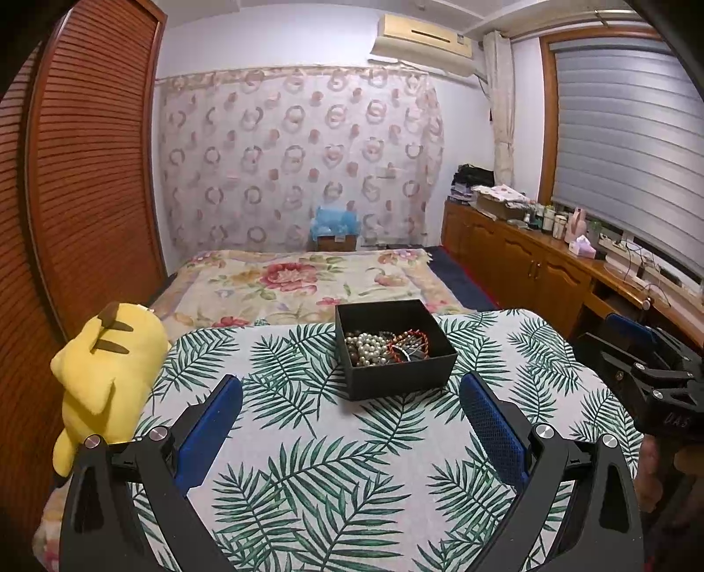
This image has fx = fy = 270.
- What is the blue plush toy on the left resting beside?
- The plush toy on the left is yellow, not blue, and it sits beside the leaf-print cloth.
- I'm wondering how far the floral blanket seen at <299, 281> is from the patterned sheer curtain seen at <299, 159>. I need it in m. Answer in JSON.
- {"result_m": 1.20}
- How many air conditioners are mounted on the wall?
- Just one
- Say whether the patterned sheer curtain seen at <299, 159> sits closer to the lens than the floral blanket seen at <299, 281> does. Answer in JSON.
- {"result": false}
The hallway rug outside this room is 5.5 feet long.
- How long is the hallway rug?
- 5.5 feet
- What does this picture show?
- A bedroom seen past a gripper's jaws, with an open box of beaded jewelry on a leaf-print cloth, a plush toy to the left, and a bed and wooden cabinets behind.
